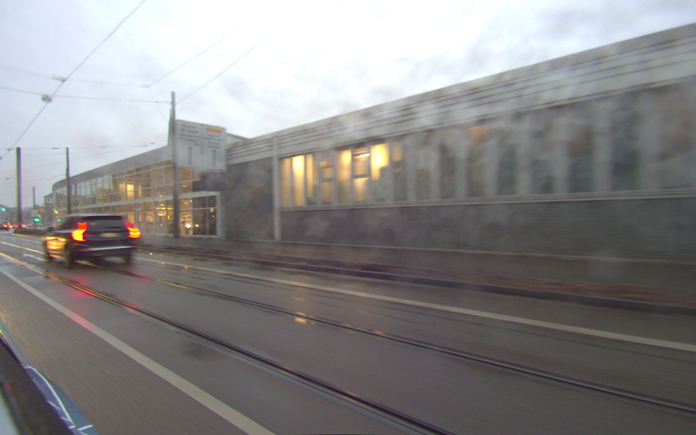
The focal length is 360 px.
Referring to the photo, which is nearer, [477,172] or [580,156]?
[580,156]

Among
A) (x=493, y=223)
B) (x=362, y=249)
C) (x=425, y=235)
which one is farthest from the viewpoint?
(x=362, y=249)

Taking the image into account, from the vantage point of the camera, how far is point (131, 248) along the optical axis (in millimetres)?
11249

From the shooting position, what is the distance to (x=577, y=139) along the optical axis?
35.0 ft

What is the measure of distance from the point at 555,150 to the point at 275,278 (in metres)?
14.2

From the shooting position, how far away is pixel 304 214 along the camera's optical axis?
1829 centimetres

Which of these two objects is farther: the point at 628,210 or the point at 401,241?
the point at 401,241

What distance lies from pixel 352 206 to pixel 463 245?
207 inches

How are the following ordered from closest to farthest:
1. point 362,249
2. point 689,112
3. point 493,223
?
1. point 689,112
2. point 493,223
3. point 362,249

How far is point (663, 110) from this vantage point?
30.8ft

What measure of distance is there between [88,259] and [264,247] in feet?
25.8

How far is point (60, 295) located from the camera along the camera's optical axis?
292 inches

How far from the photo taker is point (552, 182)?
36.4 feet

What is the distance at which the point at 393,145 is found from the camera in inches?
588

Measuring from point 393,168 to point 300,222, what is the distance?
6029 mm

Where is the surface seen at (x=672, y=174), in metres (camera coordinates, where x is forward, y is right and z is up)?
(9.29, 8.48, 1.05)

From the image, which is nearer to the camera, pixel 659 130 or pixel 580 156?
pixel 659 130

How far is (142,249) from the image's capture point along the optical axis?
37.5ft

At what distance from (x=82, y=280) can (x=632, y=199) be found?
1463 centimetres

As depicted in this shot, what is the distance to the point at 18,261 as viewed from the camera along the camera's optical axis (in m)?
14.8

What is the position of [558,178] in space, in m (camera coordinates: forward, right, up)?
(10.95, 6.53, 1.11)

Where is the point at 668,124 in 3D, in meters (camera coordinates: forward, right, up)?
(9.33, 8.40, 2.29)

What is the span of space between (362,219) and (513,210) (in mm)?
6202
